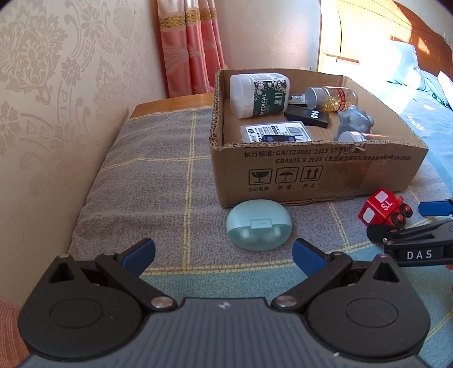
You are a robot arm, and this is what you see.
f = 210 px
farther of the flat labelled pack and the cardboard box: The flat labelled pack.
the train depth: 163 mm.
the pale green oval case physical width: 58 mm.
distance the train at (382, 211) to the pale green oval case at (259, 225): 126 mm.
